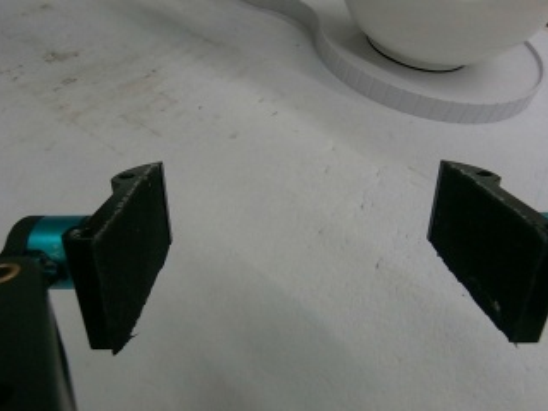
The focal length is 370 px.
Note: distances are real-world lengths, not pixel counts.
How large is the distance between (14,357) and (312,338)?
107mm

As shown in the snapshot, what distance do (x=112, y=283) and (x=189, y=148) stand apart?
13.1cm

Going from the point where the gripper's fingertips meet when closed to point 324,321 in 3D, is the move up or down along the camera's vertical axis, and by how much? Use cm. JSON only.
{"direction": "down", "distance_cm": 3.8}

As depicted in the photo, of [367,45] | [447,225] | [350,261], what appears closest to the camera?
[447,225]

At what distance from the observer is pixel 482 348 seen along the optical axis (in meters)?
0.143

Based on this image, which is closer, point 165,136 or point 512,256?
point 512,256

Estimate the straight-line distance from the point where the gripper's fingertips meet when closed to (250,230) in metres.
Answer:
0.058

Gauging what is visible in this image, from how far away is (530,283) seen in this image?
0.075m

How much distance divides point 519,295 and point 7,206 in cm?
19.0

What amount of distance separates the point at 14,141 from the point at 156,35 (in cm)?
13.2

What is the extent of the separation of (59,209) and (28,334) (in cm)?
12.8

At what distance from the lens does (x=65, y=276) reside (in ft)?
0.258

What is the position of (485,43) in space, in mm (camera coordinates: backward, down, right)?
(-211, -92, 120)

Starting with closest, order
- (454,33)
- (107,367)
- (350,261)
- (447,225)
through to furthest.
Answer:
(447,225), (107,367), (350,261), (454,33)

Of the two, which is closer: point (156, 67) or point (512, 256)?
point (512, 256)

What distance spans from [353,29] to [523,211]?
0.234 m

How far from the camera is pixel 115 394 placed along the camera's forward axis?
12.1cm

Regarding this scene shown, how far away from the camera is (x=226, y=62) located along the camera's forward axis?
254 mm

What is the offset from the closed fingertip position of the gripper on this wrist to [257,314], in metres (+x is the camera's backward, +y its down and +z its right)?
(-0.031, 0.035, -0.014)

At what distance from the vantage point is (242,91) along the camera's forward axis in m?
0.235

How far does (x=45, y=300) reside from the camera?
0.060 m

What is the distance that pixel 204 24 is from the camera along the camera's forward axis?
286 millimetres

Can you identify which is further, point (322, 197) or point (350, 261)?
point (322, 197)

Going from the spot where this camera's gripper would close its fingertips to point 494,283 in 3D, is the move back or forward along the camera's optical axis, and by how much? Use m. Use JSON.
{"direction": "back", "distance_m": 0.027}

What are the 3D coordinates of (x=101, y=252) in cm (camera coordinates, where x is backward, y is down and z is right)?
(-7.1, 0.9, -3.3)

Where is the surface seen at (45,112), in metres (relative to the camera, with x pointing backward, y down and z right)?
(-0.204, -0.052, -0.127)

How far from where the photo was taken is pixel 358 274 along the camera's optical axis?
0.521 ft
